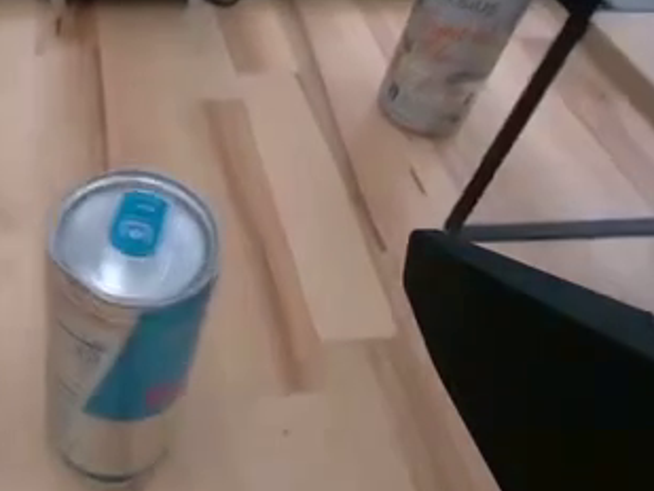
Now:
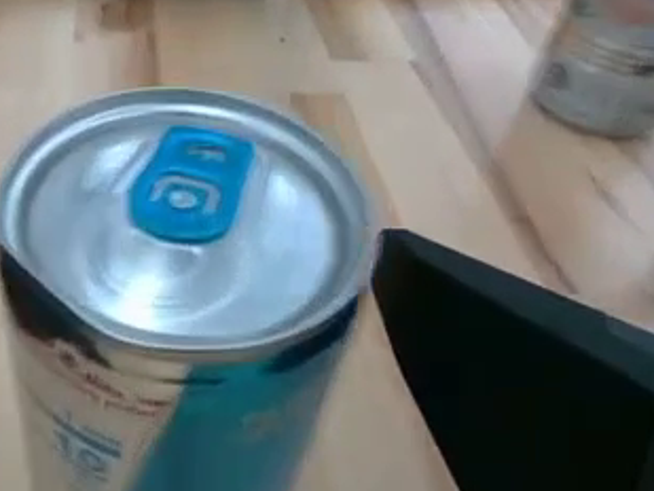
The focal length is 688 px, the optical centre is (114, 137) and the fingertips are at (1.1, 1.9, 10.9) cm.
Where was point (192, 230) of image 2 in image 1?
[139, 250]
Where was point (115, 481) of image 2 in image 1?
[102, 365]
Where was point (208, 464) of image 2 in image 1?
[142, 352]
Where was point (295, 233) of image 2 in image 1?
[187, 249]
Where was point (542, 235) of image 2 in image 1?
[370, 210]
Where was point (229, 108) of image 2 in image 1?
[158, 179]
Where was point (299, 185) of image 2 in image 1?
[190, 223]
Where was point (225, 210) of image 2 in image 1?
[154, 239]
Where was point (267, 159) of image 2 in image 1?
[176, 209]
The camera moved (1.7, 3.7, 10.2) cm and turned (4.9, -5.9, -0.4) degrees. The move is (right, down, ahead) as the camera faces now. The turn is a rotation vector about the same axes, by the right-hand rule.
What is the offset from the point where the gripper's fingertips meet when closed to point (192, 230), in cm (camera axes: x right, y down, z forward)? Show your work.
Same point in image 1: (139, 250)
Lens distortion: small
Corrected for the turn = (139, 250) rotated by (-4.9, 5.9, 0.4) degrees = (211, 313)
Shift in y = 313 - 230 = 83 px
Pixels from centre = 313 - 137 = 176 px
Depth = (focal length * move down - pixels from centre * move ahead) / shift = (688 * 3.7 - 176 * 10.2) / 83 = (2545.6 - 1795.2) / 83 = 750.4 / 83 = 9.0 cm
Right of the camera = (x - centre x) * depth / focal length = (192 - 114) * 9.0 / 688 = 1.0 cm
Down from the camera = (y - centre y) * depth / focal length = (230 - 137) * 9.0 / 688 = 1.2 cm
Offset = (right, down, depth) - fingertips = (1.0, 1.2, 9.0) - (1.1, 1.9, 10.9) = (-0.1, -0.7, -1.9) cm
If I closed now, would that point be between the fingertips? maybe
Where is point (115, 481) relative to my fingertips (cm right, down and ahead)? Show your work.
Same point in image 1: (102, 365)
Lens distortion: small
Corrected for the turn = (102, 365) rotated by (-4.9, 5.9, 0.4) degrees = (172, 434)
Shift in x = 172 - 115 = 57 px
Pixels from centre = 172 - 114 = 58 px
Depth = (focal length * move right - pixels from centre * move ahead) / shift = (688 * 1.7 - 58 * 10.2) / 57 = (1169.6 - 591.6) / 57 = 578 / 57 = 10.1 cm
Right of the camera = (x - centre x) * depth / focal length = (115 - 114) * 10.1 / 688 = 0.0 cm
Down from the camera = (y - centre y) * depth / focal length = (481 - 137) * 10.1 / 688 = 5.0 cm
Offset = (right, down, depth) - fingertips = (0.0, 5.0, 10.1) - (1.1, 1.9, 10.9) = (-1.1, 3.1, -0.8) cm
If I closed now, would that point be between the fingertips? no
